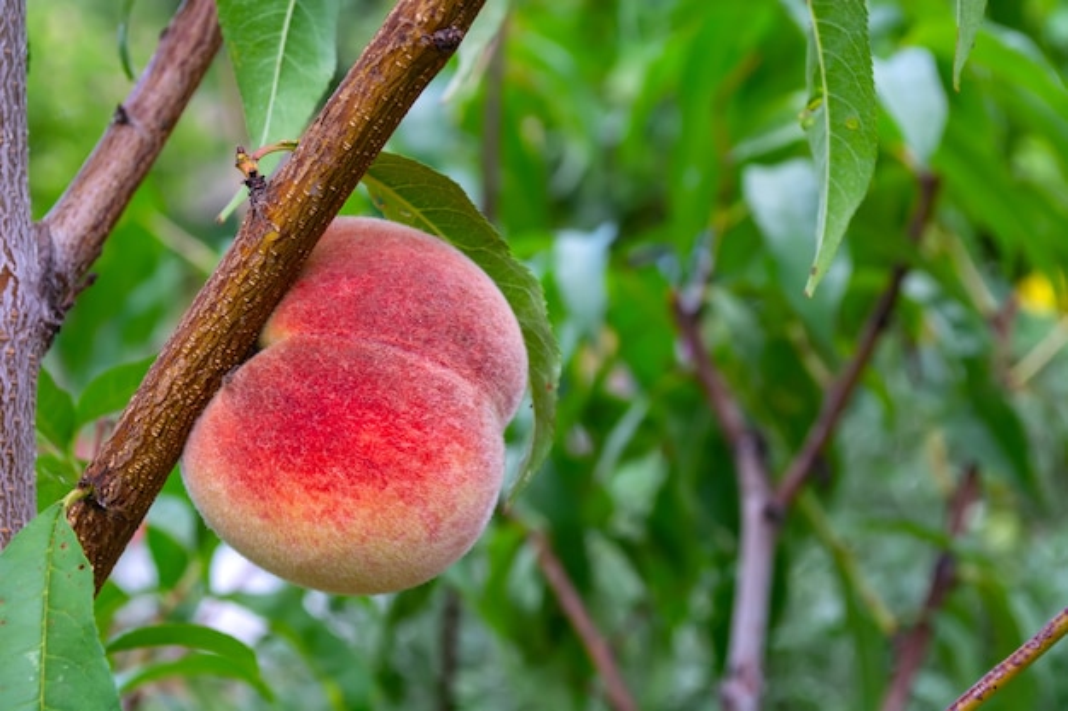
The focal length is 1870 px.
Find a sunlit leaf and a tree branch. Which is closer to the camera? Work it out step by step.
Sunlit leaf: at (191, 664), depth ≈ 50.7 cm
Tree branch: at (859, 358), depth ≈ 65.1 cm
Depths: 50.7 < 65.1
Closer to the camera: sunlit leaf
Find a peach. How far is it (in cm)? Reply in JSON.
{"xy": [365, 416], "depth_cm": 39.1}
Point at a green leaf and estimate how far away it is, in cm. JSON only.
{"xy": [493, 256], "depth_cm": 43.2}
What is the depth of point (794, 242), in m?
0.611
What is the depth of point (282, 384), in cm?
39.1
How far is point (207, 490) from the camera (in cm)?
39.5
